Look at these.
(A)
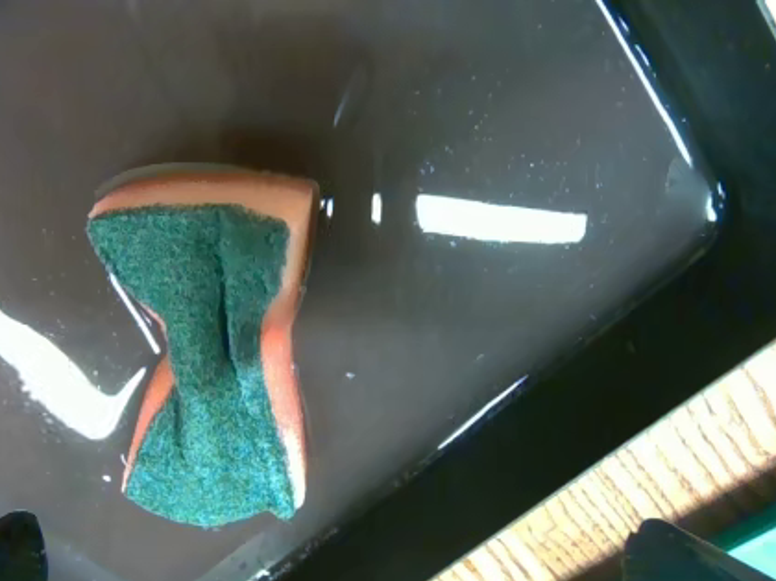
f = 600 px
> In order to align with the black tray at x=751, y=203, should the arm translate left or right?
right
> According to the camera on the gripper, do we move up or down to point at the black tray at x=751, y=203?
up
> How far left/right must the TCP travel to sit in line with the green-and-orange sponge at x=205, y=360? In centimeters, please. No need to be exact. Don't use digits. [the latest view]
three centimetres left
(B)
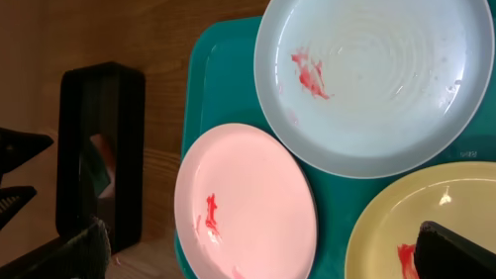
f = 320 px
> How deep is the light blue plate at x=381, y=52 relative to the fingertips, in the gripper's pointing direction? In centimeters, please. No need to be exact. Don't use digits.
eighteen centimetres
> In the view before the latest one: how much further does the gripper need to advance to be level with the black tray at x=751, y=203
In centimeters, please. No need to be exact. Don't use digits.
eight centimetres
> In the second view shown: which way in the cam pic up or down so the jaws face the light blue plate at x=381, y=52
up
